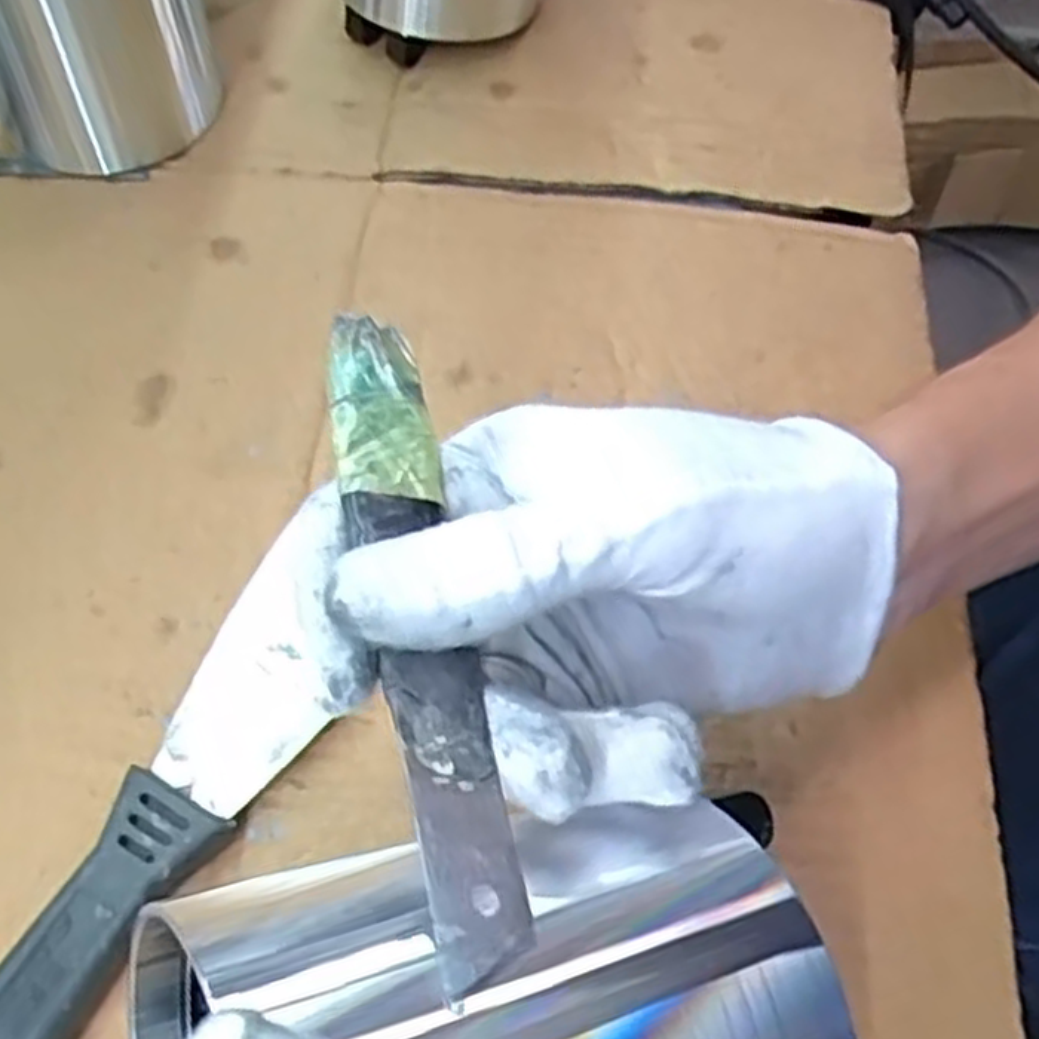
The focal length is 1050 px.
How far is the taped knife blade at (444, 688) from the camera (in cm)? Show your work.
Opposite edges: (357, 314), (491, 979)
Actual span ~ 13.0 cm
Span in the image = sqrt((491 - 357)**2 + (979 - 314)**2) = 678 px
Depth = focal length * actual span / span in the image = 1050 * 13.0 / 678 = 20.1 cm
